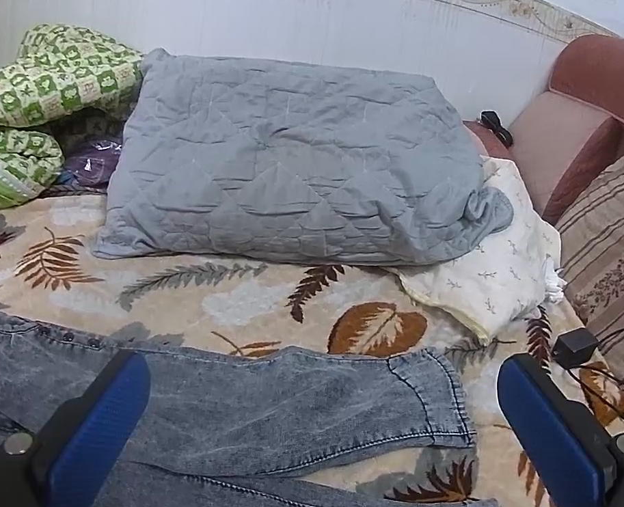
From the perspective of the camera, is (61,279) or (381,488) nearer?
(381,488)

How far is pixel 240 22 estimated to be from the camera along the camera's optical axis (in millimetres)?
872

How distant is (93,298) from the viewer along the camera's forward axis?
0.51 m

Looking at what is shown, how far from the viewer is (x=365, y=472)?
0.35 metres

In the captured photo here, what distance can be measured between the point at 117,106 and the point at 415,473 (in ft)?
2.53

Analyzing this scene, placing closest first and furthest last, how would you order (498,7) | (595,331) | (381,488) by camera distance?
(381,488)
(595,331)
(498,7)

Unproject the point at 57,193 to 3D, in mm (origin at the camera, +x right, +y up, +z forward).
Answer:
(-478, 107, 676)

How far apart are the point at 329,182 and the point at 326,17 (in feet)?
1.72

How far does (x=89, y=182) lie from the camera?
72.4cm

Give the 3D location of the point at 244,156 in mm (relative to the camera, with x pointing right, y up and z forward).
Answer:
(-103, 147, 620)

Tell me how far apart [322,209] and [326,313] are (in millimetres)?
149

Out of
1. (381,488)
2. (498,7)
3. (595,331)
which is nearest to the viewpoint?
(381,488)

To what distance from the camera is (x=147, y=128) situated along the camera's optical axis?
641 mm

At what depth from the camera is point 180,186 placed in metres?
0.59

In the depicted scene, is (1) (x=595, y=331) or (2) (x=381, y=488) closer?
(2) (x=381, y=488)

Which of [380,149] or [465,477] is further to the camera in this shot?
[380,149]

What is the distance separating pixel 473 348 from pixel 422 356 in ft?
0.28

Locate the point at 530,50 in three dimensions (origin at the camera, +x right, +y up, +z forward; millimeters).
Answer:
(592, 545, 930)

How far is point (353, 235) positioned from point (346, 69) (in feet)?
1.07

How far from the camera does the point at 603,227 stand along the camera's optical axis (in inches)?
24.91

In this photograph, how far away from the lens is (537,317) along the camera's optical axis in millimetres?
609

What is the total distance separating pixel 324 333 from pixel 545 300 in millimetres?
407

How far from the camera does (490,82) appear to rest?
97.4cm
